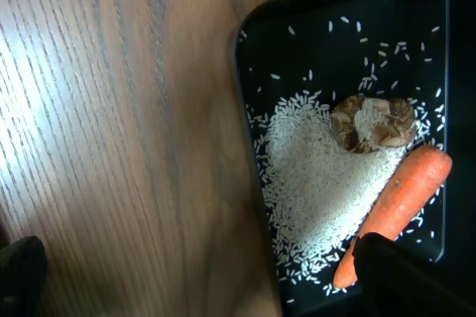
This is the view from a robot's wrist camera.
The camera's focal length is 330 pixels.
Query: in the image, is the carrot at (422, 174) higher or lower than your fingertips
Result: Higher
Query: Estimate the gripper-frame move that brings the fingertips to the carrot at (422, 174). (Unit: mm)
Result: right 163, down 58, forward 132
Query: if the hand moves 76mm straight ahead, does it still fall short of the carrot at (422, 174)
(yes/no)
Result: Yes
